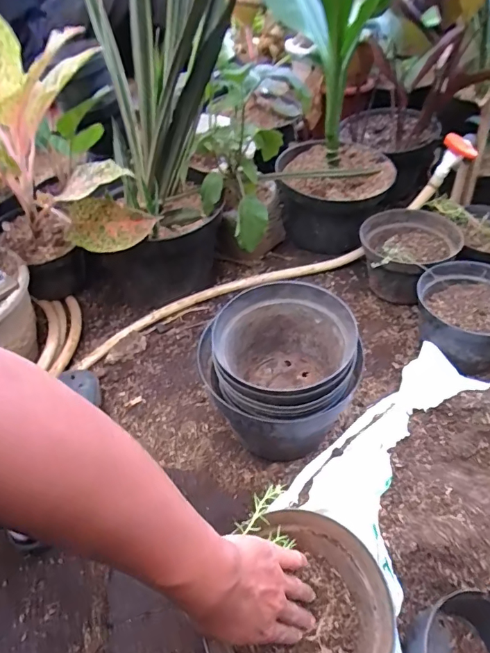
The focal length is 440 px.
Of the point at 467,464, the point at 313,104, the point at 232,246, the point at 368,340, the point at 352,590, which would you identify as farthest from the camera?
the point at 313,104

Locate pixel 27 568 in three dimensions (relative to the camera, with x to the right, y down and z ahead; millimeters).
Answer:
(-288, 320, 582)

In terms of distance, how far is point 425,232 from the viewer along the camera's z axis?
878mm

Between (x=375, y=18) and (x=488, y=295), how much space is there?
1.829 ft

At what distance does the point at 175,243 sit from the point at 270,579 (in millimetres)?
545

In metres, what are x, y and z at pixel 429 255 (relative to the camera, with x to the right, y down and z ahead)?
(0.351, -0.135, 0.842)

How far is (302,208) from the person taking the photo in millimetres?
895

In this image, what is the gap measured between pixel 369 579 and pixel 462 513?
5.60 inches

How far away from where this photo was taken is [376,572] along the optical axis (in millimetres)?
453

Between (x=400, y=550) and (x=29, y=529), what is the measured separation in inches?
15.40

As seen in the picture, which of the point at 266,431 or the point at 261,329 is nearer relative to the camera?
the point at 266,431

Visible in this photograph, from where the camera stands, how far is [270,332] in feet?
2.116

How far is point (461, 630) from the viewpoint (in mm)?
474

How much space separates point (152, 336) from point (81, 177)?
1.006ft

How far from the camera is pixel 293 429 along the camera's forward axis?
0.543m

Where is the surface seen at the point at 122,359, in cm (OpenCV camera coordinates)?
(-22.6, 6.0, 81.3)

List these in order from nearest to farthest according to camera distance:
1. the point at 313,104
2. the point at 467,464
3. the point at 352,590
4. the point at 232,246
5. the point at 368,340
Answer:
the point at 352,590 → the point at 467,464 → the point at 368,340 → the point at 232,246 → the point at 313,104

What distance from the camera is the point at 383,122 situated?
3.701 ft

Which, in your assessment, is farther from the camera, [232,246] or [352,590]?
[232,246]

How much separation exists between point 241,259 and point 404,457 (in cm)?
56.9

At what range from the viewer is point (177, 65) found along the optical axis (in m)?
0.624

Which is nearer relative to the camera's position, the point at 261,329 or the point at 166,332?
the point at 261,329

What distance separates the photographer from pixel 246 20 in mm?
947
